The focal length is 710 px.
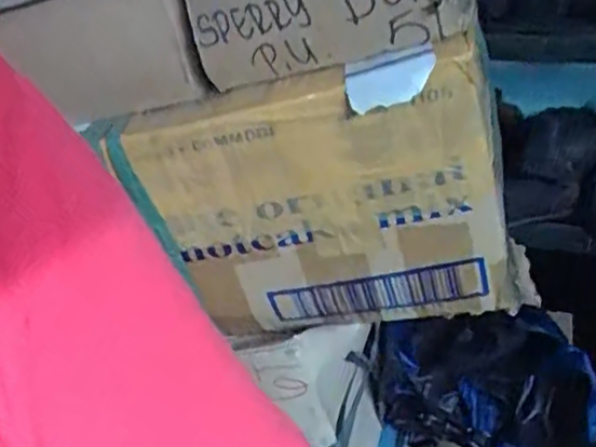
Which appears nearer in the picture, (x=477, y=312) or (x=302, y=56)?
(x=302, y=56)

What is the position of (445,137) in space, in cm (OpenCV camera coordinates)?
(9.3, -5.4, 45.2)

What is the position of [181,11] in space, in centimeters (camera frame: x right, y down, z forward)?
(-7.6, -13.9, 46.2)

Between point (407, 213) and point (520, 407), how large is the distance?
20.4 centimetres

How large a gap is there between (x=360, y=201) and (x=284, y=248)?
6.8 cm

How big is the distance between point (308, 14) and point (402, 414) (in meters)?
0.360

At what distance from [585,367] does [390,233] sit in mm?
178

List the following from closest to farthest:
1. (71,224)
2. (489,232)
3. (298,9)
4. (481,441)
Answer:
(71,224) < (298,9) < (489,232) < (481,441)

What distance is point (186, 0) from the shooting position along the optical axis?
0.457 metres

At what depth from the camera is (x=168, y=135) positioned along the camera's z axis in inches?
18.76

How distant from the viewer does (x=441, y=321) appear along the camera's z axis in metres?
0.547

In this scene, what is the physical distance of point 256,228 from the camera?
0.496 metres

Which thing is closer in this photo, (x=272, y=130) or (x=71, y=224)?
(x=71, y=224)

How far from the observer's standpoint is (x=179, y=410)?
0.727 ft

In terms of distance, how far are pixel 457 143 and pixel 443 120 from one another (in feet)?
0.073

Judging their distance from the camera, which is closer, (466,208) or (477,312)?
(466,208)

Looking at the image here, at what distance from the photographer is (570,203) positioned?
33.89 inches

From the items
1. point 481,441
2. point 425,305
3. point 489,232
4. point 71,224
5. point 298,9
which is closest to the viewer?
point 71,224

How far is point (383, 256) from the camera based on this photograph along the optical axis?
0.498 m

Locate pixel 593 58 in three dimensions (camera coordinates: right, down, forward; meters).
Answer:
(0.323, -0.180, 0.788)

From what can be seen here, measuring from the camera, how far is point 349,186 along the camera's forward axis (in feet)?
1.537

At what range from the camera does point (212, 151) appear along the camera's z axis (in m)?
0.469

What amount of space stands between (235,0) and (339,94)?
0.087m
